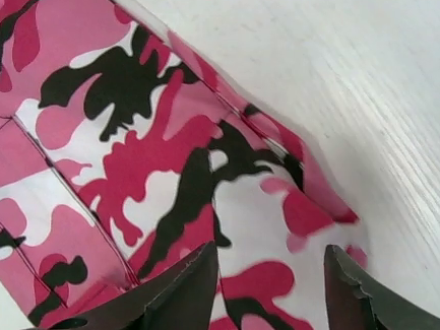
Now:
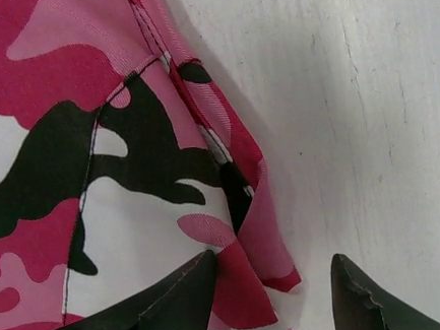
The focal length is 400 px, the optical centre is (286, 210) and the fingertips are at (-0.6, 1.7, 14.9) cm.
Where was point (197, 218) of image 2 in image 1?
[270, 181]
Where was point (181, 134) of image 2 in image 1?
[252, 142]
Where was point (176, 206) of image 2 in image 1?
[257, 178]
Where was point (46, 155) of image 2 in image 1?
[190, 183]
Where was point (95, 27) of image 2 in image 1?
[199, 106]
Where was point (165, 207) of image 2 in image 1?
[252, 182]
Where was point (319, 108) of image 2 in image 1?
[328, 105]
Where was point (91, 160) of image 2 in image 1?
[212, 176]
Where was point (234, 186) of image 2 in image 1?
[293, 167]
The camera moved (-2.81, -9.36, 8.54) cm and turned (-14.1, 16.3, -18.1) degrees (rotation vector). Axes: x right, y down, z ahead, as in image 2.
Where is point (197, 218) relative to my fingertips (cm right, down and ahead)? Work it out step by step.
In image 1: (270, 181)
Lens distortion: small
Corrected for the turn = (270, 181) rotated by (14.1, -16.3, 18.1) degrees = (177, 52)
Shift in y = 52 - 218 = -166 px
Pixels from centre = 52 - 210 = -158 px
Depth = (focal length * move down - pixels from centre * move ahead) / shift = (400 * (-9.36) - (-158) * 8.54) / (-166) = (-3744 - (-1349.32)) / (-166) = -2394.68 / (-166) = 14.4 cm
Right of the camera = (x - centre x) * depth / focal length = (197 - 286) * 14.4 / 400 = -3.2 cm
Down from the camera = (y - centre y) * depth / focal length = (218 - 210) * 14.4 / 400 = 0.3 cm
Offset = (right, down, depth) - fingertips = (-3.2, 0.3, 14.4) - (-0.6, 1.7, 14.9) = (-2.6, -1.4, -0.5) cm
Between the fingers? maybe
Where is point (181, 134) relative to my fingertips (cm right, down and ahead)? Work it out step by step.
In image 1: (252, 142)
Lens distortion: small
Corrected for the turn = (252, 142) rotated by (14.1, -16.3, 18.1) degrees = (169, -1)
Shift in y = -1 - 134 = -135 px
Pixels from centre = -1 - 210 = -211 px
Depth = (focal length * move down - pixels from centre * move ahead) / shift = (400 * (-9.36) - (-211) * 8.54) / (-135) = (-3744 - (-1801.94)) / (-135) = -1942.06 / (-135) = 14.4 cm
Right of the camera = (x - centre x) * depth / focal length = (181 - 286) * 14.4 / 400 = -3.8 cm
Down from the camera = (y - centre y) * depth / focal length = (134 - 210) * 14.4 / 400 = -2.7 cm
Offset = (right, down, depth) - fingertips = (-3.8, -2.7, 14.4) - (-0.6, 1.7, 14.9) = (-3.2, -4.4, -0.5) cm
Between the fingers? no
